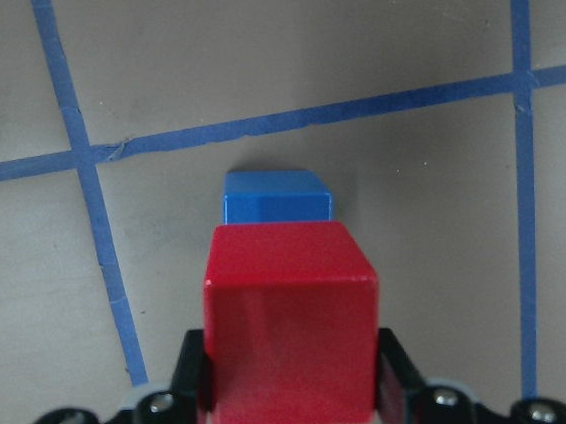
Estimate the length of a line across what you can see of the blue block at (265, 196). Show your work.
True size ≈ 4.8 cm
Endpoints: (223, 198), (331, 194)
Apparent size = √((331 - 223)² + (198 - 194)²) = 108 px
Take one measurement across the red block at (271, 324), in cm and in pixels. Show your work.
True size ≈ 4.9 cm
Endpoints: (204, 326), (376, 321)
Apparent size = √((376 - 204)² + (326 - 321)²) = 172 px
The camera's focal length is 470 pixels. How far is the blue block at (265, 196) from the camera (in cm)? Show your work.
Depth = focal length × true size / apparent size = 470 × 4.8 / 108 = 20.9 cm
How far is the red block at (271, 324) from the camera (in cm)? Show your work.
Depth = focal length × true size / apparent size = 470 × 4.9 / 172 = 13.4 cm
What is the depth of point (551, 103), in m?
0.25
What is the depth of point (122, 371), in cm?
27.7
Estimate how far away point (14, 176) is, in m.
0.25
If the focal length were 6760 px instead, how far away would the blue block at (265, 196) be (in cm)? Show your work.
Depth = focal length × true size / apparent size = 6760 × 4.8 / 108 = 300.4 cm
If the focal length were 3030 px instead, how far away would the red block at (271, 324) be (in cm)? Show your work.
Depth = focal length × true size / apparent size = 3030 × 4.9 / 172 = 86.3 cm
